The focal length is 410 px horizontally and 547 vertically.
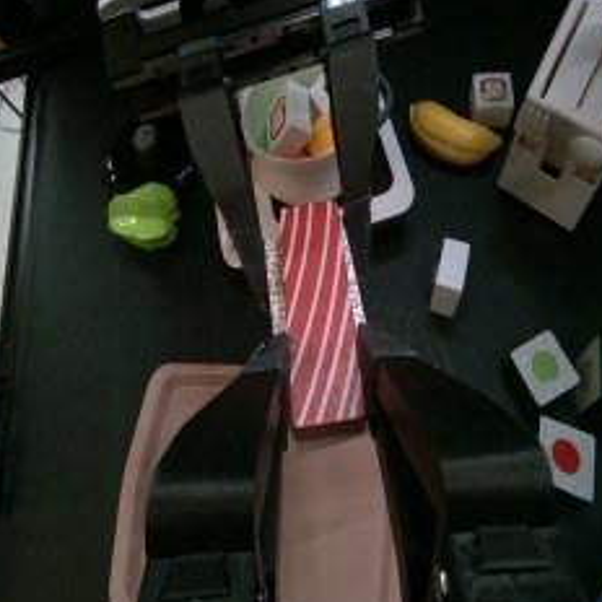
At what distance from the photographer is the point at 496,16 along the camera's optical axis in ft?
1.758

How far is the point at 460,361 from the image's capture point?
36.0 centimetres

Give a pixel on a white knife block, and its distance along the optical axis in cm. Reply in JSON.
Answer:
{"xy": [577, 79], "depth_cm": 30.1}

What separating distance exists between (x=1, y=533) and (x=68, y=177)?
0.318 metres

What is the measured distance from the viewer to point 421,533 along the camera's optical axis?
10.3 centimetres

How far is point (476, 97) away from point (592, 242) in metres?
0.164

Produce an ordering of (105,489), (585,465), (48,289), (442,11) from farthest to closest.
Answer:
(442,11), (48,289), (105,489), (585,465)

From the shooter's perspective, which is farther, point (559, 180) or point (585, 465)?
point (559, 180)

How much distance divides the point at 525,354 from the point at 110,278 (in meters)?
0.413

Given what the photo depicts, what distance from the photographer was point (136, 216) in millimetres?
430

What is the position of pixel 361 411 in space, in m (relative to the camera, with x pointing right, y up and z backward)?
(0.019, -0.026, -0.126)

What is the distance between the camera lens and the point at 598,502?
0.303 meters

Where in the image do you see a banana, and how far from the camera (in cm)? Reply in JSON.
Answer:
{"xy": [455, 136], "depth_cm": 42.7}

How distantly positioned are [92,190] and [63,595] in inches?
13.34

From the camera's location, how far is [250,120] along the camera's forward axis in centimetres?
39.1

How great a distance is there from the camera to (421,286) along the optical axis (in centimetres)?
39.4

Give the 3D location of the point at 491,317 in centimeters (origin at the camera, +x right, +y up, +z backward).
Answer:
(17.6, -1.2, -37.3)

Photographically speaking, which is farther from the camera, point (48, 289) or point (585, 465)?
point (48, 289)

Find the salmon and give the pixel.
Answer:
(320, 299)

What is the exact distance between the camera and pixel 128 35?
17.9 centimetres

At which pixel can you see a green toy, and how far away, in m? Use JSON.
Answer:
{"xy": [144, 214], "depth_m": 0.430}
